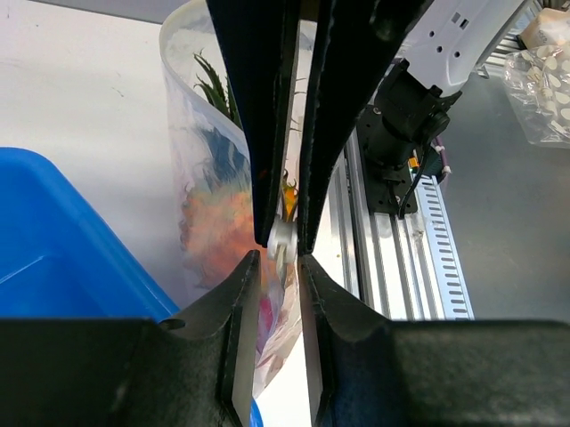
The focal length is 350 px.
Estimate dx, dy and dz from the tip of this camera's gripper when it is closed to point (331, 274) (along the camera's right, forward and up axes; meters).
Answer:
(0.056, 0.265, -0.049)

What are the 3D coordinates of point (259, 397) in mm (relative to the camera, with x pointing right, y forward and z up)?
(-26, 333, -174)

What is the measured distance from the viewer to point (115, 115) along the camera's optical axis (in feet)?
1.535

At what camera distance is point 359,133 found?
0.523m

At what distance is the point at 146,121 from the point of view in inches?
18.57

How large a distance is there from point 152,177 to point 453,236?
1.329 ft

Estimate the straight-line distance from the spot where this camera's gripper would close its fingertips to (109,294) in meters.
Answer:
0.212

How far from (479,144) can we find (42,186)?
24.00 inches

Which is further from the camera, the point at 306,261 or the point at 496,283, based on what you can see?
the point at 496,283

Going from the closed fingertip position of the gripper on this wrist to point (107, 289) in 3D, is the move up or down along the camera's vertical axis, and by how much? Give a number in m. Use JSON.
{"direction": "down", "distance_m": 0.043}

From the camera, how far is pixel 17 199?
29.3 centimetres

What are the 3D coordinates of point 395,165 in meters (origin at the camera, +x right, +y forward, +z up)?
(0.155, 0.490, 0.072)

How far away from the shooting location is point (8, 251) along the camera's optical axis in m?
0.320

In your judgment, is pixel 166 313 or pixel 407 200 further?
pixel 407 200

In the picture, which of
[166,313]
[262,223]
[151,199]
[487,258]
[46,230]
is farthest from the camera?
[487,258]

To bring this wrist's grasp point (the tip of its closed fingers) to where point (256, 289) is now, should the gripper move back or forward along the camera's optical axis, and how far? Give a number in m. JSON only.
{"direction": "back", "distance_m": 0.028}

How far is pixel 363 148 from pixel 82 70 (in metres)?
0.423

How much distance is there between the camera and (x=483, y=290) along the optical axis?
43.8cm

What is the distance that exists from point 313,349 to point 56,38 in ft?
2.081

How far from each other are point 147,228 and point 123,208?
0.039 metres

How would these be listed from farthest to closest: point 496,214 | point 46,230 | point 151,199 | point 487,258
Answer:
1. point 496,214
2. point 487,258
3. point 151,199
4. point 46,230

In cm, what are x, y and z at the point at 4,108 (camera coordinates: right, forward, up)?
(-36.0, 43.9, 13.8)

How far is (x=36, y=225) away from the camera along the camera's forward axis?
0.322 meters

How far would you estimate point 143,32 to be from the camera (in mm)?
562

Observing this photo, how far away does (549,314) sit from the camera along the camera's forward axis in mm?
439

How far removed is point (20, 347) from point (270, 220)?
8.5 cm

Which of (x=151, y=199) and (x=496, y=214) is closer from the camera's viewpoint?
(x=151, y=199)
